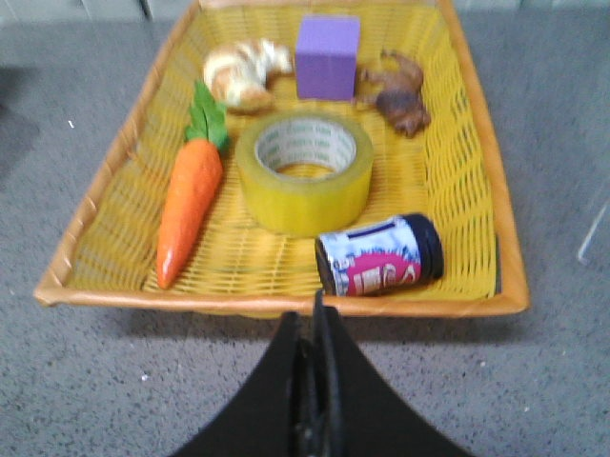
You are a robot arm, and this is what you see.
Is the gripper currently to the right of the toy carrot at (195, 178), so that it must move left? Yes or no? yes
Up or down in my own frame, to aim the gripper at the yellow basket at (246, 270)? down
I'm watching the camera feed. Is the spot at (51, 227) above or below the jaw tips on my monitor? above
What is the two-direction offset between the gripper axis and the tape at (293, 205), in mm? left 11 millimetres and down 42 millimetres
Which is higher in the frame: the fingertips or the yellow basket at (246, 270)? the yellow basket at (246, 270)
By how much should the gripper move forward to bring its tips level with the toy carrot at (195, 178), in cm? 27.0 centimetres
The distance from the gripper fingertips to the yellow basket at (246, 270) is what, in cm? 24.3 centimetres
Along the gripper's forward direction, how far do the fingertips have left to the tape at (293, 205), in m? 0.229 metres
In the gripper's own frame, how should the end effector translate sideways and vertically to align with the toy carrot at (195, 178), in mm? left 91 millimetres and down 33 millimetres
